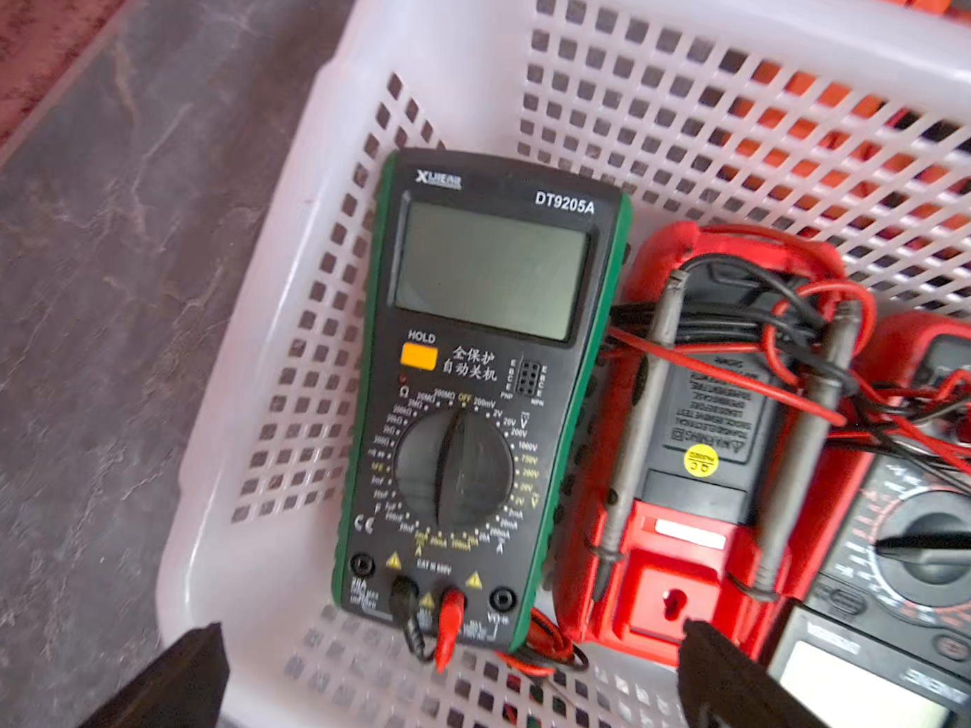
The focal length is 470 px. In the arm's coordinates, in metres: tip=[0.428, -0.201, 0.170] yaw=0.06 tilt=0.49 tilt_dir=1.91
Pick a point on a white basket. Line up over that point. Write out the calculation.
White basket: pixel (652, 76)
Going straight down, the gripper lands at: (480, 526)
Error right in the picture ≈ 0.061 m
Error up in the picture ≈ 0.151 m
Picture right, in the arm's axes = (cos(yaw), sin(yaw)) = (cos(0.06), sin(0.06)) = (0.998, 0.060)
Picture up, in the arm's axes = (-sin(yaw), cos(yaw)) = (-0.060, 0.998)
Move = error right × picture right + error up × picture up = 0.061 × (0.998, 0.060) + 0.151 × (-0.060, 0.998) = (0.052, 0.154) m
Goal = tip + move = (0.428, -0.201) + (0.052, 0.154) = (0.480, -0.047) m
Distance to move = √(0.052² + 0.154²) = 0.163 m
Lined up before the move (within 0.02 m)? 0.163 ≥ 0.02, so no
